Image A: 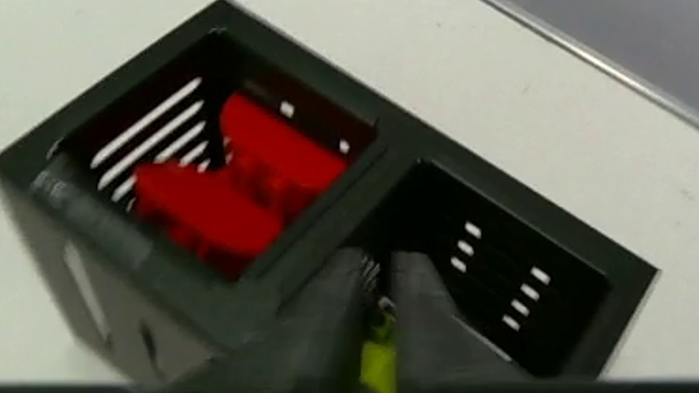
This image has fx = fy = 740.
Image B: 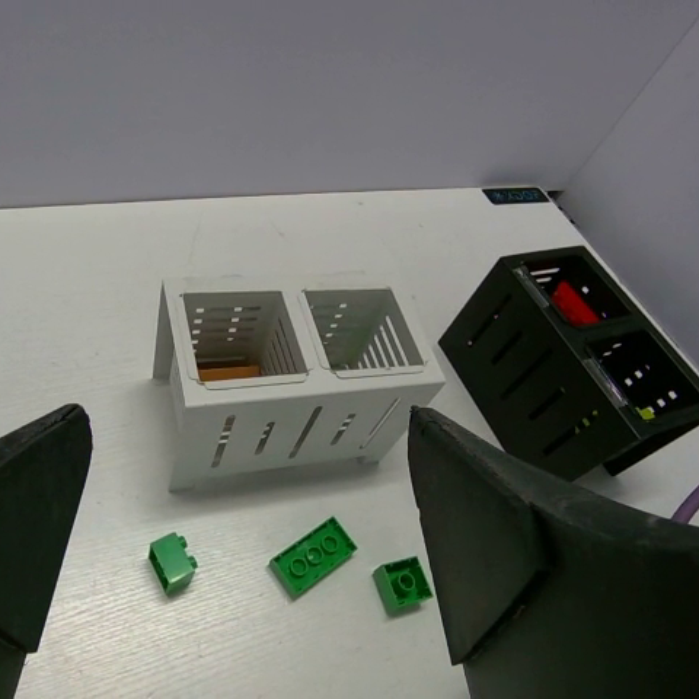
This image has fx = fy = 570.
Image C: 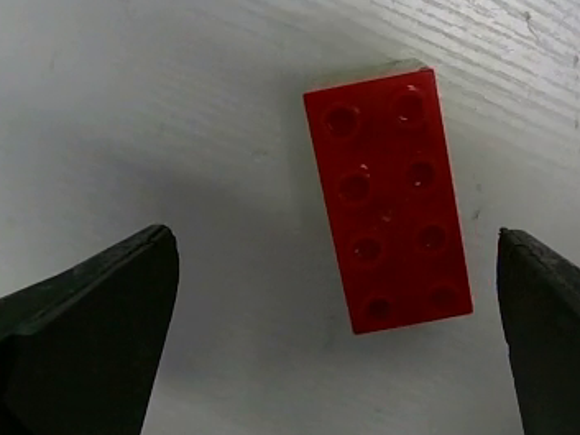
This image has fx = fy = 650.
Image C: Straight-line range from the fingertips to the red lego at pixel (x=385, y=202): 0.7 in.
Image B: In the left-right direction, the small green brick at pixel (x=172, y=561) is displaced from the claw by 2.4 in left.
